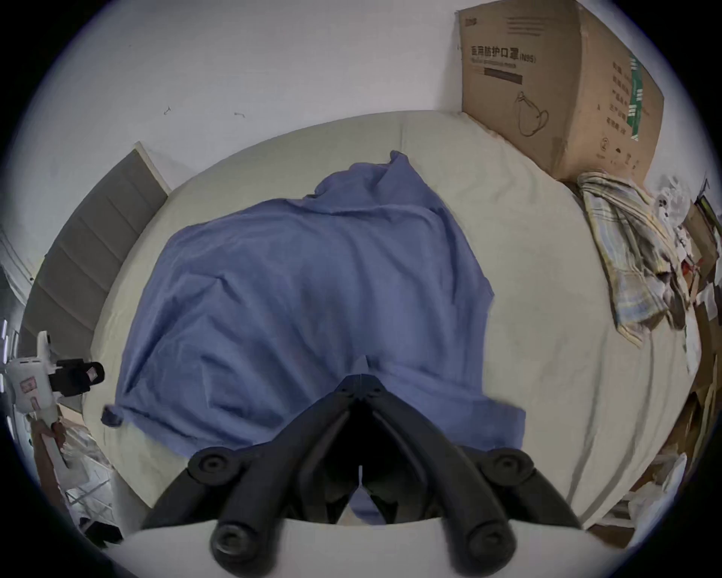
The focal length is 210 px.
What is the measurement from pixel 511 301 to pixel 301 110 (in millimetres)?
943

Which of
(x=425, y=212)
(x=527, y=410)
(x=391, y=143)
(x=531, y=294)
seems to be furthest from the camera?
(x=391, y=143)

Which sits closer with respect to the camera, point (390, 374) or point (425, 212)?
point (390, 374)

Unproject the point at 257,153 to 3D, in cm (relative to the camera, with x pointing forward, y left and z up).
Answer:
(61.5, 37.8, 49.4)

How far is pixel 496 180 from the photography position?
1.018ft

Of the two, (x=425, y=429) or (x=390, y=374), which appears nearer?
(x=425, y=429)

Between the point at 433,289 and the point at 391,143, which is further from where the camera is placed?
the point at 391,143

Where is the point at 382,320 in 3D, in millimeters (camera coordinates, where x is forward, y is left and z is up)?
(202, -21, -29)

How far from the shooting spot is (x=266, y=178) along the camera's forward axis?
44.7 cm

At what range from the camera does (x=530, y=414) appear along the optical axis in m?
0.13

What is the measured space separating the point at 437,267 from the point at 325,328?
0.438ft

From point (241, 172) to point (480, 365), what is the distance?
2.406 ft

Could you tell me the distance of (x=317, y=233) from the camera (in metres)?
0.27

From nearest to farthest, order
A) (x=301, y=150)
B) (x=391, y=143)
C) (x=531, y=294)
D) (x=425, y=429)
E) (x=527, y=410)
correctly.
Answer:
(x=425, y=429)
(x=527, y=410)
(x=531, y=294)
(x=391, y=143)
(x=301, y=150)

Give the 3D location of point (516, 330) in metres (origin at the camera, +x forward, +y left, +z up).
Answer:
(0.176, -0.157, -0.041)

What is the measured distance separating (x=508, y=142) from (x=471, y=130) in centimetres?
11.5

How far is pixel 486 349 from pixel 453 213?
0.19 meters

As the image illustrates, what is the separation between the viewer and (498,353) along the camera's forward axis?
16.9cm

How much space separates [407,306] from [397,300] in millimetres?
12

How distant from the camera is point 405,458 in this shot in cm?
5.4

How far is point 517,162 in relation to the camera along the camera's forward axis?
1.142 ft

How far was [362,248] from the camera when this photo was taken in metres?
0.24

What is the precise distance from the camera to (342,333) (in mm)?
203
